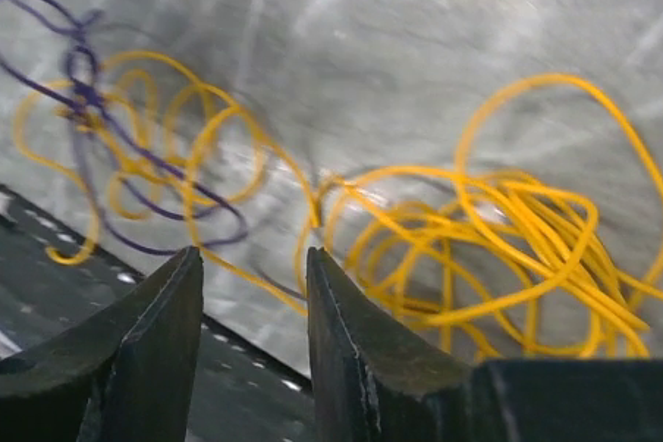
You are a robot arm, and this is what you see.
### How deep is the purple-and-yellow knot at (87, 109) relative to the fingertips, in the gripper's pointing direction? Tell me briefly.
9.4 centimeters more.

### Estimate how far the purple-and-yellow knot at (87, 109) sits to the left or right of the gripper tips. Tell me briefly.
Should be 7.2 centimeters left.

